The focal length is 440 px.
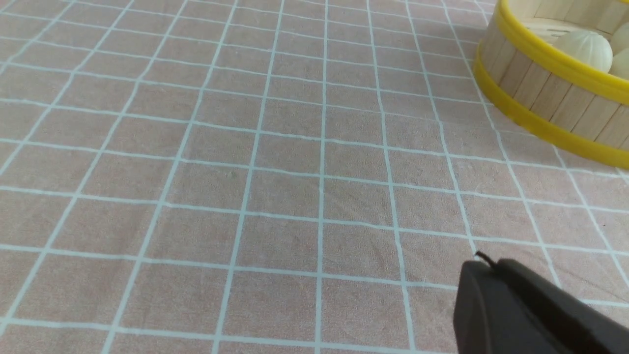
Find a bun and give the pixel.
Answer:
(582,46)

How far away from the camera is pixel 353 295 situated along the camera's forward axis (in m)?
0.249

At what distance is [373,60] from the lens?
44.6cm

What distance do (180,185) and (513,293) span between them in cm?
23.3

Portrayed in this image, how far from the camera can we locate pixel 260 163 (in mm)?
314

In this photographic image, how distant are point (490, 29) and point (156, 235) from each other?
350mm

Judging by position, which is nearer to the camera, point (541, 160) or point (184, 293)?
point (184, 293)

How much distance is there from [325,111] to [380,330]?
0.195 meters

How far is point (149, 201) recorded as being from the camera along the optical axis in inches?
10.81

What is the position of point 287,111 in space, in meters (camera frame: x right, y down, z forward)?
(-0.025, -0.058, 0.363)

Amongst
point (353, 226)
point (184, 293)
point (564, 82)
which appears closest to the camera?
point (184, 293)

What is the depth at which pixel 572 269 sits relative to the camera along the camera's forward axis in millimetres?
288

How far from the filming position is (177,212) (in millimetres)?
272

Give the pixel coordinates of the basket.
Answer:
(540, 93)

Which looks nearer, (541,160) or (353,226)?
(353,226)

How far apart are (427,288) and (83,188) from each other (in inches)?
8.52

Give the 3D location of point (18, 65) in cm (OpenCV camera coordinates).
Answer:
(-23.4, -9.1, 34.7)

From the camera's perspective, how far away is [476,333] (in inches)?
3.80

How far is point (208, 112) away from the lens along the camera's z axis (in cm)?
34.6
